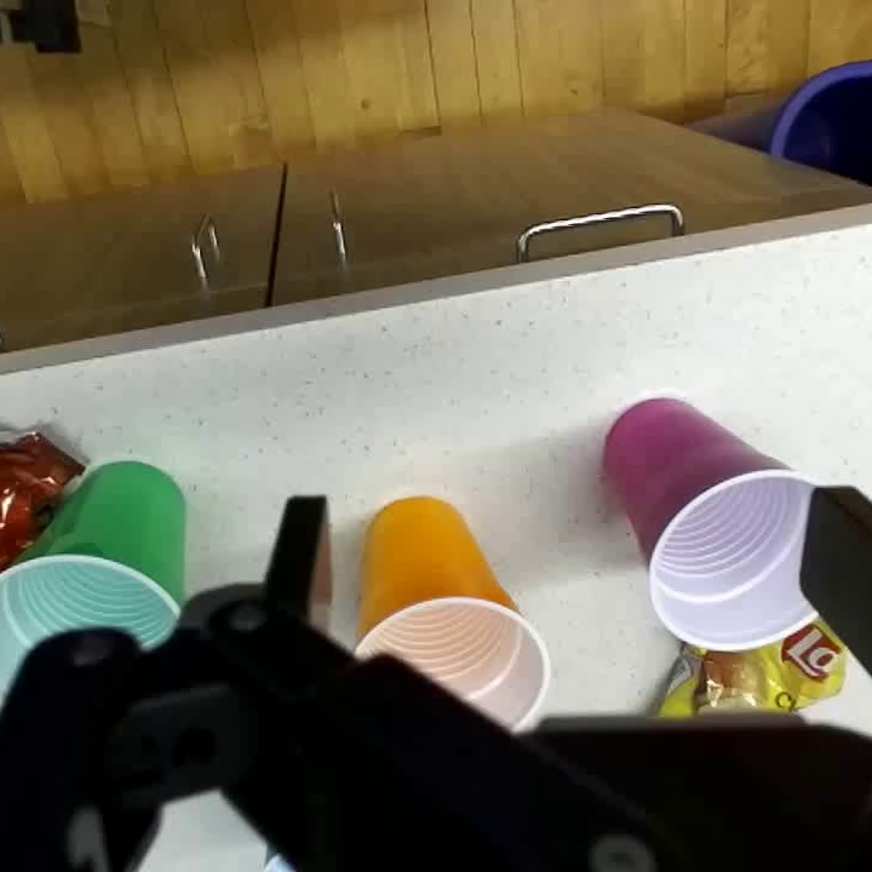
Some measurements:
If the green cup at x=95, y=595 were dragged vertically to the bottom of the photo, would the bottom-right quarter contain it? no
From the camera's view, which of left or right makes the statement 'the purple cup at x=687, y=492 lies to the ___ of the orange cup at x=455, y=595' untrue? left
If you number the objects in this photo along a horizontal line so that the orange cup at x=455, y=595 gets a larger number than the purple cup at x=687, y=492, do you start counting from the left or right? right
